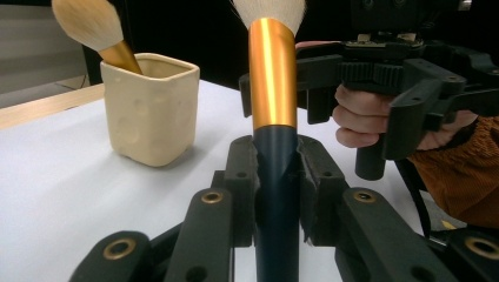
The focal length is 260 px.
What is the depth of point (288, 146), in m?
0.081
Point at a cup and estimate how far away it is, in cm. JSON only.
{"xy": [150, 99], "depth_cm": 24.9}
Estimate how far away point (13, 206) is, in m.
0.220
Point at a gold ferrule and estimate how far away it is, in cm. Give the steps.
Position in the image: (272, 52)
Opposite edges: (250, 73), (295, 72)
Apparent span = sqrt((295 - 250)^2 + (73 - 72)^2) = 45 px
Real span ≈ 1.6 cm
Distance from the camera = focal length * real span / apparent span = 260 * 1.6 / 45 = 9.2 cm
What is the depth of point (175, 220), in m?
0.238
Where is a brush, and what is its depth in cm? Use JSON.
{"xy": [87, 18], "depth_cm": 21.5}
